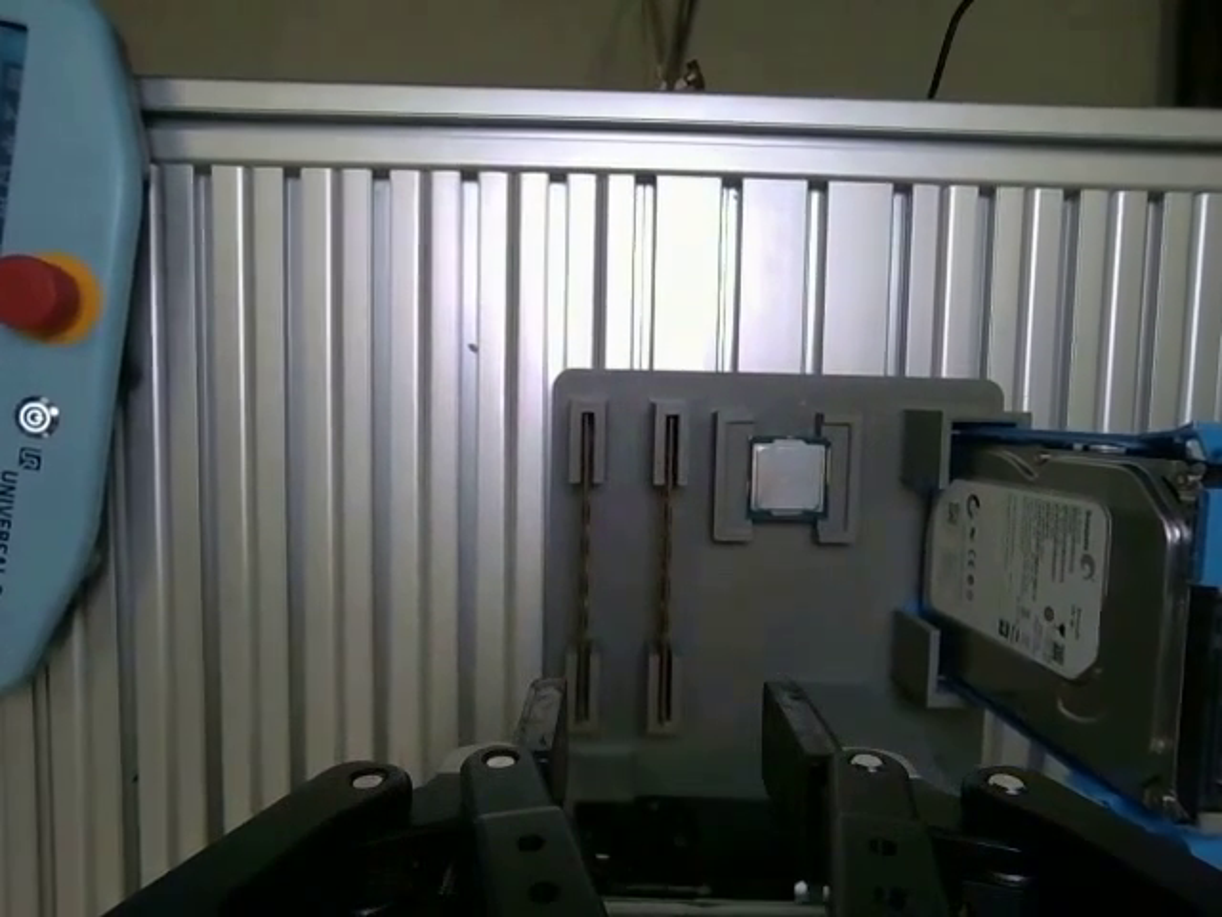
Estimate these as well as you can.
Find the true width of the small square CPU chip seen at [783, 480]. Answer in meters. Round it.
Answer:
Close to 0.03 meters.
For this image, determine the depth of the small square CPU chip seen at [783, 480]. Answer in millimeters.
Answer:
About 332 millimeters.
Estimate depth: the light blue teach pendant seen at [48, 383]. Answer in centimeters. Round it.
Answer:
The light blue teach pendant seen at [48, 383] sits about 31 centimeters away.
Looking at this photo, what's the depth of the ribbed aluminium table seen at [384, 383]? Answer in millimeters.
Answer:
345 millimeters, roughly.
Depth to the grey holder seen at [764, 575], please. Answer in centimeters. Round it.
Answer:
I'd say 35 centimeters.
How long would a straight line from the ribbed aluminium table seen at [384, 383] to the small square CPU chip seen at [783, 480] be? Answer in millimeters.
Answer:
185 millimeters
